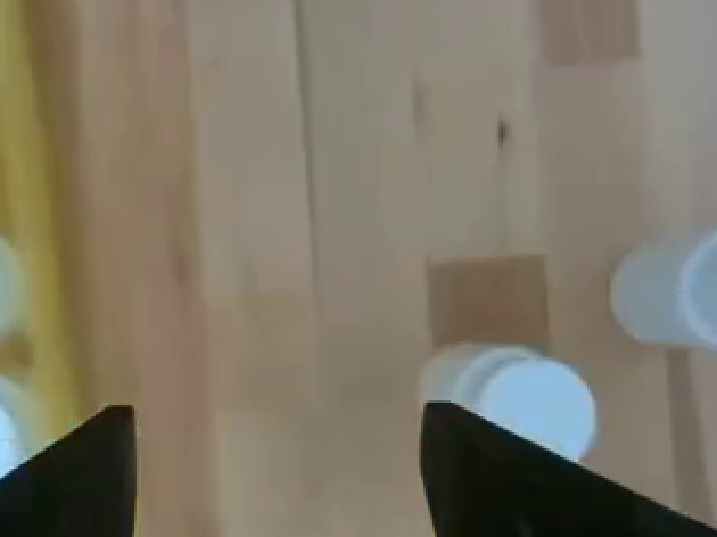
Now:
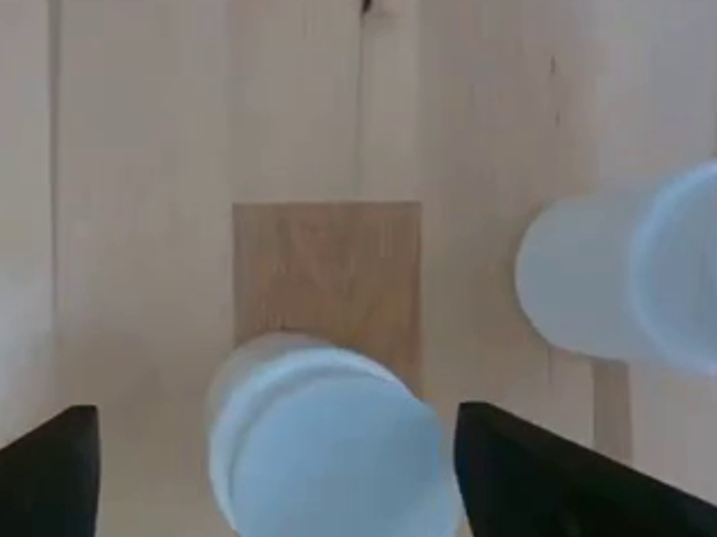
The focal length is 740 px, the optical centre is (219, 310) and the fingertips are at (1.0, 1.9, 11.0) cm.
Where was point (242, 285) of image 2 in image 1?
[435, 311]
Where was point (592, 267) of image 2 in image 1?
[660, 293]
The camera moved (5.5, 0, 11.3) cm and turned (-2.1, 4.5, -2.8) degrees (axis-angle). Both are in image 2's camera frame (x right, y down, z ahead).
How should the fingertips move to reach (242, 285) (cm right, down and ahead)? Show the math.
In image 1: (435, 311)
Lens distortion: small
Without the rotation = (435, 311) rotated by (2.1, -4.5, 2.8) degrees = (374, 293)
Disparity in x = 374 - 242 = 132 px
Pixels from centre = 374 - 219 = 155 px
Depth = (focal length * move right - pixels from centre * move ahead) / disparity = (740 * 5.5 - 155 * 11.3) / 132 = (4070 - 1751.5) / 132 = 2318.5 / 132 = 17.6 cm
Right of the camera = (x - centre x) * depth / focal length = (242 - 219) * 17.6 / 740 = 0.5 cm
Down from the camera = (y - centre y) * depth / focal length = (285 - 310) * 17.6 / 740 = -0.6 cm
From the fingertips = (right, down, depth) - fingertips = (0.5, -0.6, 17.6) - (1.0, 1.9, 11.0) = (-0.5, -2.5, 6.6) cm
Between the fingers? no
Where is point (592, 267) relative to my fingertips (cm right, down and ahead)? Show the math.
In image 1: (660, 293)
Lens distortion: small
Without the rotation = (660, 293) rotated by (2.1, -4.5, 2.8) degrees = (586, 286)
Disparity in y = 286 - 267 = 19 px
Pixels from centre = 286 - 310 = -24 px
Depth = (focal length * move down - pixels from centre * move ahead) / disparity = (740 * 0 - (-24) * 11.3) / 19 = (0 - (-271.2)) / 19 = 271.2 / 19 = 14.3 cm
Right of the camera = (x - centre x) * depth / focal length = (592 - 219) * 14.3 / 740 = 7.2 cm
Down from the camera = (y - centre y) * depth / focal length = (267 - 310) * 14.3 / 740 = -0.8 cm
From the fingertips = (right, down, depth) - fingertips = (7.2, -0.8, 14.3) - (1.0, 1.9, 11.0) = (6.2, -2.7, 3.3) cm
Between the fingers? no
